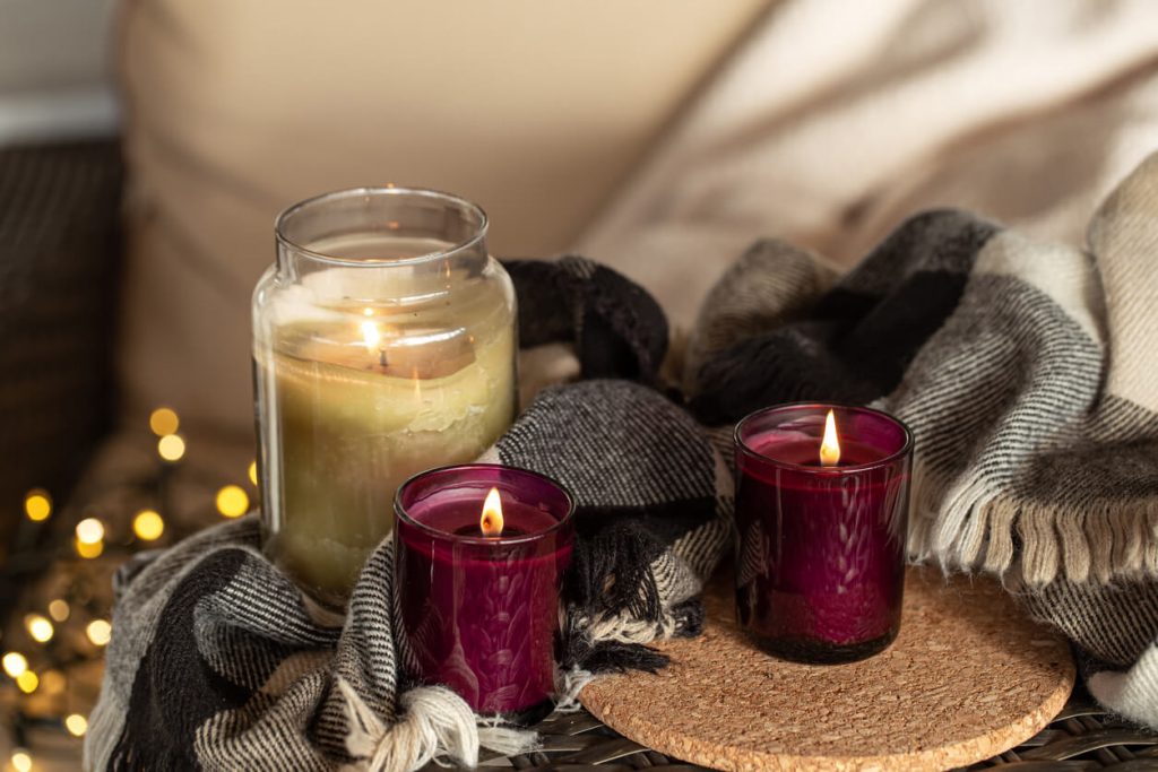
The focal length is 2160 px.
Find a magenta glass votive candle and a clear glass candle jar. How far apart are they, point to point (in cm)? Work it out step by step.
Magenta glass votive candle: pixel (482, 584), depth ≈ 74.3 cm
Clear glass candle jar: pixel (374, 369), depth ≈ 80.1 cm
Difference across the image ≈ 8.6 cm
Depth difference = 80.1 - 74.3 = 5.8 cm
Straight-line distance = √(difference across the image² + depth difference²) = √(8.6² + 5.8²) = 10.4 cm
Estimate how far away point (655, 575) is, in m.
0.800
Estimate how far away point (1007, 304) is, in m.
0.871
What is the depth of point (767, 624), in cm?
80.3
